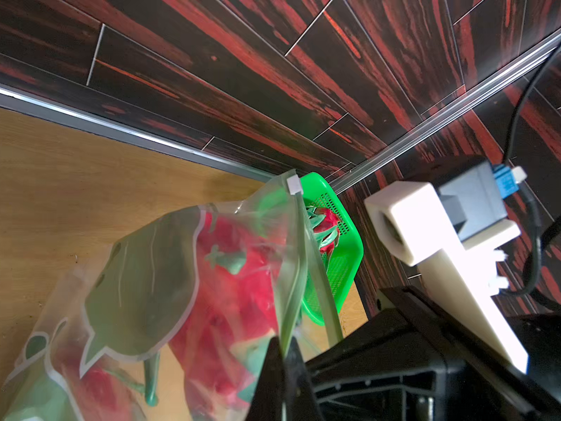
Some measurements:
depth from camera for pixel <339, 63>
43.7 cm.

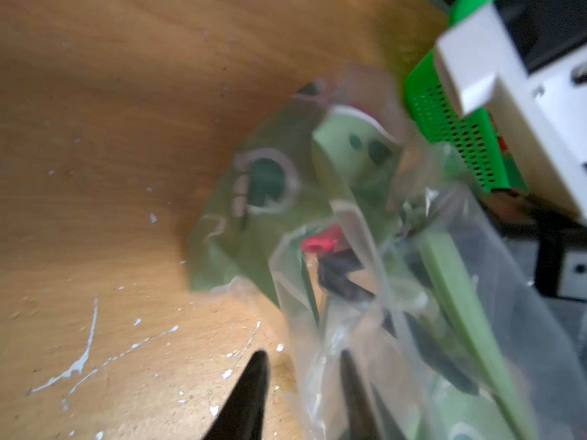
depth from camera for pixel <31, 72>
16.8 cm.

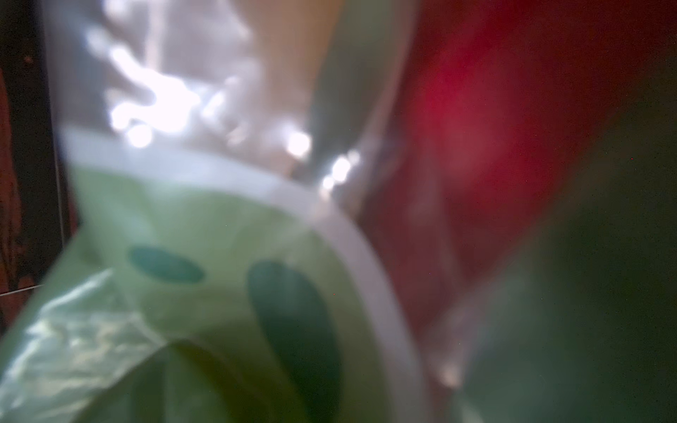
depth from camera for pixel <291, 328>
10.4 cm.

